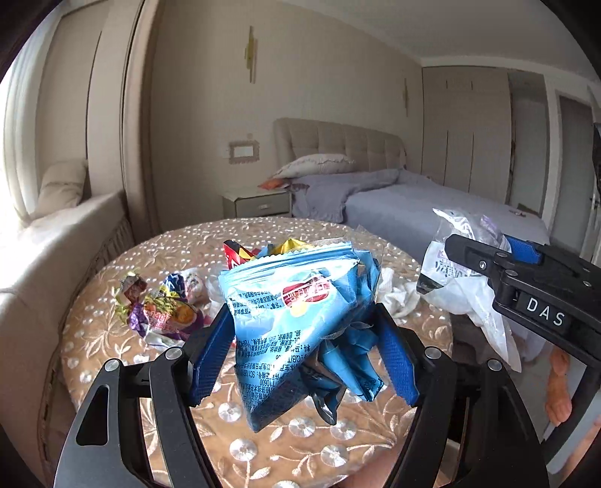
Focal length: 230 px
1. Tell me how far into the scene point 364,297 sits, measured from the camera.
~9.5 centimetres
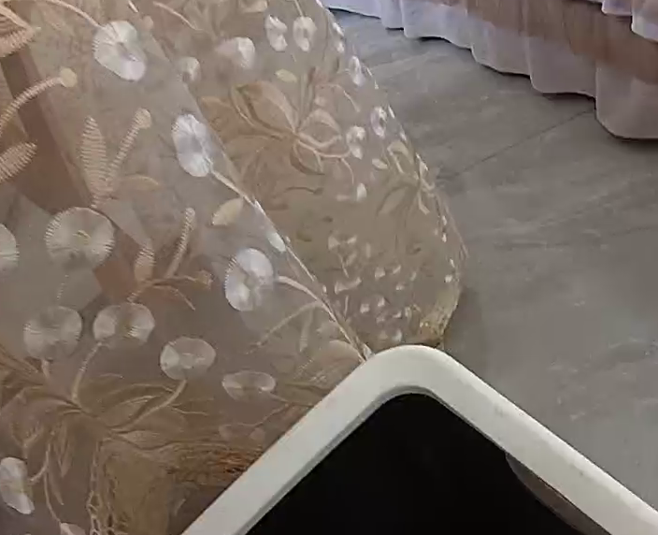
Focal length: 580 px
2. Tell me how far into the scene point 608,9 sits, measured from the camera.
~59.5 centimetres
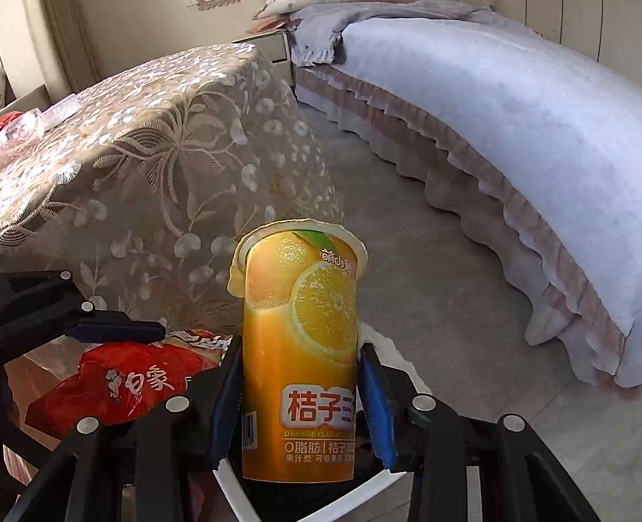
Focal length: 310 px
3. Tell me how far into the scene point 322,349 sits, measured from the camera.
~9.3 centimetres
